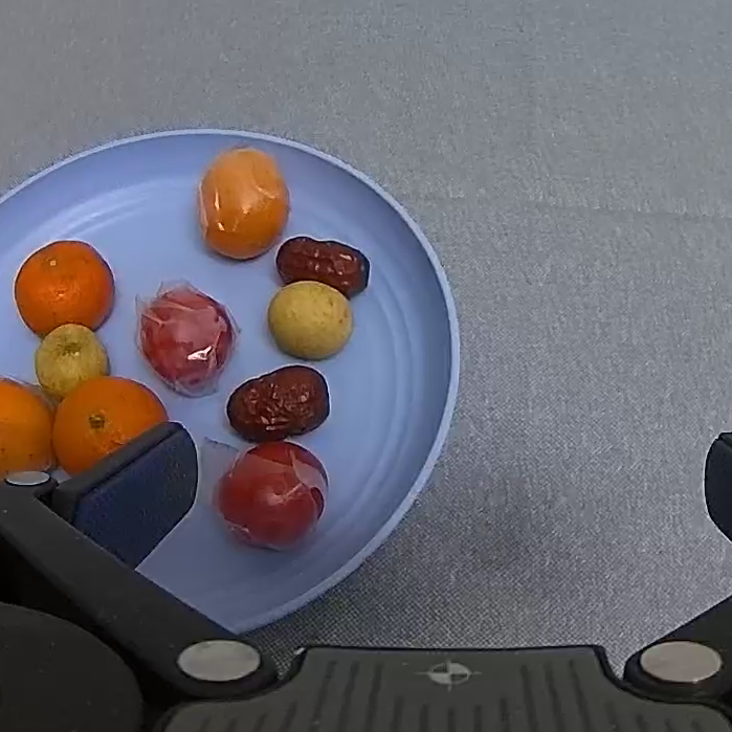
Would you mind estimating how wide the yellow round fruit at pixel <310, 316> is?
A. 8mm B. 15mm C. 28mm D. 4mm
C
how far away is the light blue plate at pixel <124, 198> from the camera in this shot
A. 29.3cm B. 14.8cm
A
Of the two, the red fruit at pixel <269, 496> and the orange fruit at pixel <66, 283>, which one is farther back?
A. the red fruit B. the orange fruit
B
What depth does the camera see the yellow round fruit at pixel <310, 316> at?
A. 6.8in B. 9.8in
B
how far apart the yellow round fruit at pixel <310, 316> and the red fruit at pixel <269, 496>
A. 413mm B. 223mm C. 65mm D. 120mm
C
